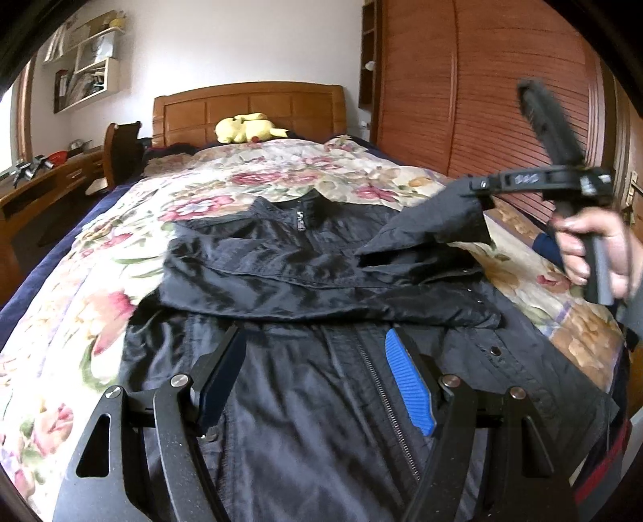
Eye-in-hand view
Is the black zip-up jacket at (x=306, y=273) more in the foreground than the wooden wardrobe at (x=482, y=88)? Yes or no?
yes

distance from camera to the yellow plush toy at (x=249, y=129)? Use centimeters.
132.3 cm

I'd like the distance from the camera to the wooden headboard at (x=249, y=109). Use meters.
1.422 m

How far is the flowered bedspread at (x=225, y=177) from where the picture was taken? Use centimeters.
89.3 cm

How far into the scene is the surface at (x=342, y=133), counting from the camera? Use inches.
66.0 in

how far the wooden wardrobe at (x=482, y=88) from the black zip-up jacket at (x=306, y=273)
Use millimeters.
1033 mm

